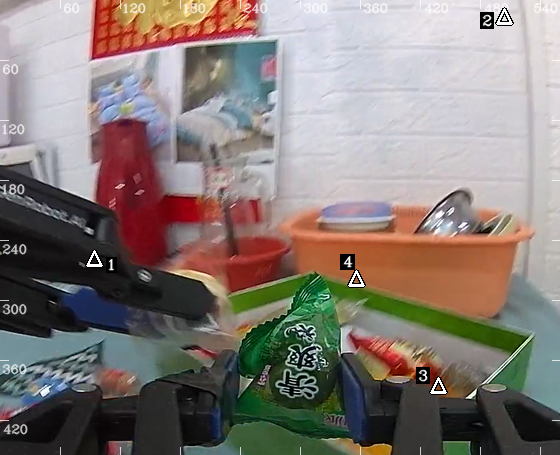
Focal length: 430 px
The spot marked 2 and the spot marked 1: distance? 77.0 centimetres
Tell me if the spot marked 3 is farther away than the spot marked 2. No.
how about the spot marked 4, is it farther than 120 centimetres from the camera No.
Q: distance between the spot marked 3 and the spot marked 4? Straight line: 23.3 centimetres.
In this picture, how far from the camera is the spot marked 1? The depth is 13.9 centimetres.
